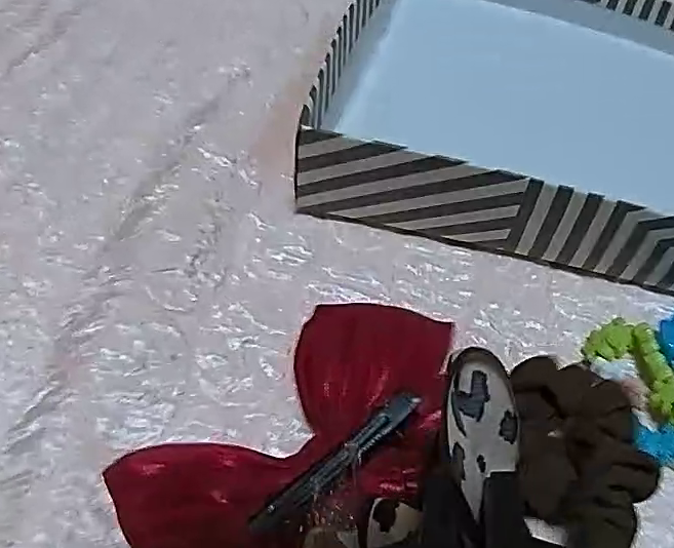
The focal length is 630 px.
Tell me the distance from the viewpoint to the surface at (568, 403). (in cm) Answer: 15.6 centimetres.
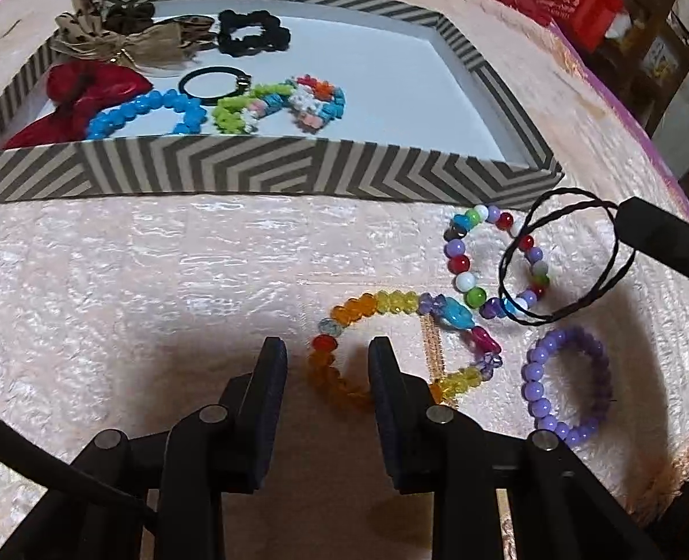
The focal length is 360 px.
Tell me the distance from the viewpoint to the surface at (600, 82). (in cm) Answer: 50.6 centimetres.
